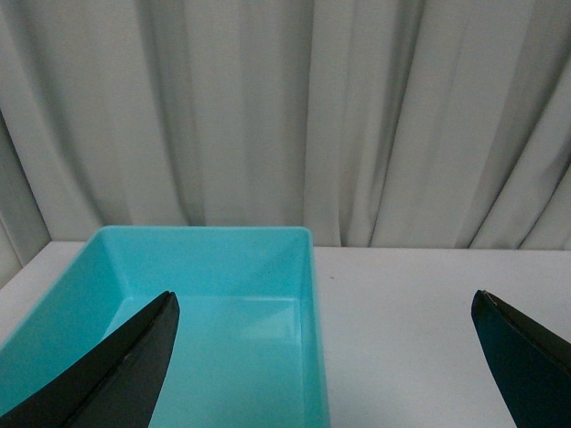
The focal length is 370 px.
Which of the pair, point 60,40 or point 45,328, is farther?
point 60,40

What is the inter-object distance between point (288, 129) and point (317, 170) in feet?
0.210

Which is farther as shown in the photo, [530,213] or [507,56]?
[530,213]

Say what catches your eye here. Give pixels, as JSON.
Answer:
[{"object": "light blue bin", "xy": [205, 233]}]

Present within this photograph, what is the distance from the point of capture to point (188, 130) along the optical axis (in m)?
0.470

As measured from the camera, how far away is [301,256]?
42.0cm

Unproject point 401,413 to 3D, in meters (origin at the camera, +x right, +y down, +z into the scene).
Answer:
(0.107, 0.184, 0.332)

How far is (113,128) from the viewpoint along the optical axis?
0.452 m

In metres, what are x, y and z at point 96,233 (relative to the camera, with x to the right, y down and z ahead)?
(-0.211, 0.022, 0.407)

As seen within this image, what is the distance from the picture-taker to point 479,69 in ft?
1.330

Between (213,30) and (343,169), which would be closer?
(213,30)

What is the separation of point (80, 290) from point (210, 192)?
0.202 meters

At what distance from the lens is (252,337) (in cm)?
40.5

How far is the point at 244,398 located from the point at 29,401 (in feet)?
1.025

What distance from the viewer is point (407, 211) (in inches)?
20.39

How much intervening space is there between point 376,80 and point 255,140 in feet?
0.532

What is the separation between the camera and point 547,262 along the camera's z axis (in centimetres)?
53.2

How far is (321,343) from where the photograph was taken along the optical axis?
258mm
